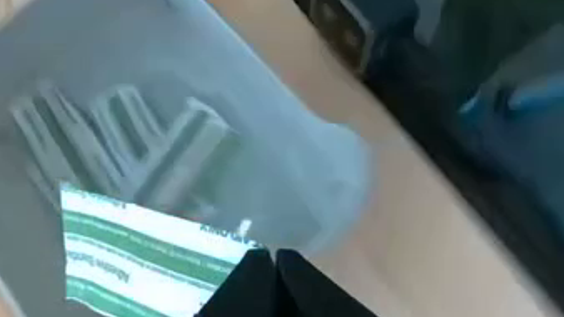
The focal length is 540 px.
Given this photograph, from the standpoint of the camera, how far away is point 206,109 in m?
0.286

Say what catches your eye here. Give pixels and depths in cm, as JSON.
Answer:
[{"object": "near-edge tray", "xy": [110, 169], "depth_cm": 28.3}]

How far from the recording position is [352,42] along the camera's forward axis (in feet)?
0.849

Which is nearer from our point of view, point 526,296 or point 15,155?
point 526,296

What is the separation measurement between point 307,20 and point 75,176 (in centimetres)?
15.2

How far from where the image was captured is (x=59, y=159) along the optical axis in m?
0.289

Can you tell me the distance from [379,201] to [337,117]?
4.8 cm

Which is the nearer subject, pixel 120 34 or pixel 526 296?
pixel 526 296

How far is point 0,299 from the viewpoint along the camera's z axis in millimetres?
276

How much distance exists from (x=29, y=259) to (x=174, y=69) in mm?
131

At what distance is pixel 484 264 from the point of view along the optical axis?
10.12 inches

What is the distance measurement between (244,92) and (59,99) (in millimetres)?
107

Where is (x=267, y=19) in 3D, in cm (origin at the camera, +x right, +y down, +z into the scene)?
(-0.9, -7.7, 30.5)

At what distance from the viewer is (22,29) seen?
0.935 ft

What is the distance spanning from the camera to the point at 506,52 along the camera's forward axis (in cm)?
28.7

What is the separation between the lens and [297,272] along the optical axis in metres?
0.094

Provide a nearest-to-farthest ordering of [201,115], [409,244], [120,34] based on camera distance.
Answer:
1. [409,244]
2. [201,115]
3. [120,34]

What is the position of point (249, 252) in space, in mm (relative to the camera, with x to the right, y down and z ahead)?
(-6, 18, 103)
